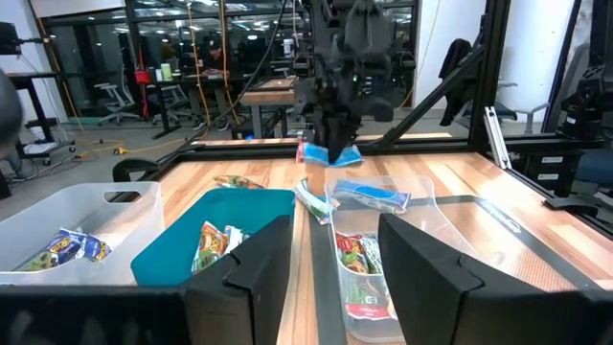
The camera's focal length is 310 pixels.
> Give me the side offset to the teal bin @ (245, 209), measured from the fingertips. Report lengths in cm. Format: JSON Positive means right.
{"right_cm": -10.1}
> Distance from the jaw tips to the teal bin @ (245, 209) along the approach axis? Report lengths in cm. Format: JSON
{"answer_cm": 30.1}
